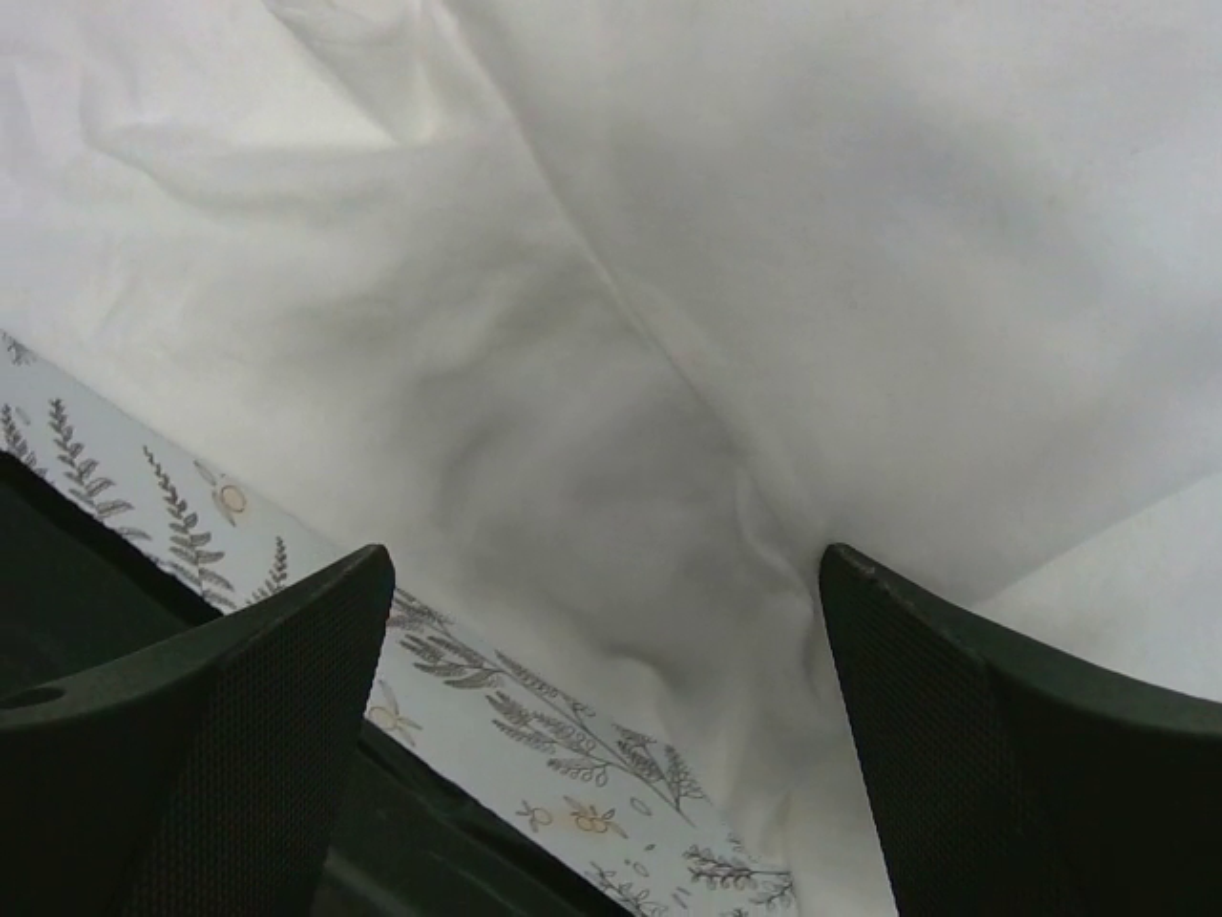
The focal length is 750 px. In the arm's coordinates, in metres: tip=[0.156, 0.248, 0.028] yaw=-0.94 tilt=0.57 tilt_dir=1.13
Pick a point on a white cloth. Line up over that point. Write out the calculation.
White cloth: pixel (608, 306)
Going straight down, the gripper lands at: (628, 526)
Offset right in the image ≈ -0.004 m
Offset up in the image ≈ 0.047 m
Image right, in the arm's axes = (cos(yaw), sin(yaw)) = (cos(-0.94), sin(-0.94)) = (0.590, -0.808)
Image up, in the arm's axes = (-sin(yaw), cos(yaw)) = (0.808, 0.590)
Move = offset right · image right + offset up · image up = -0.004 · (0.590, -0.808) + 0.047 · (0.808, 0.590) = (0.036, 0.031) m
Target = tip + move = (0.156, 0.248) + (0.036, 0.031) = (0.192, 0.279) m
Length of the move = √(0.036² + 0.031²) = 0.048 m
Lined up before moving (within 0.02 m)? 0.048 ≥ 0.02, so no
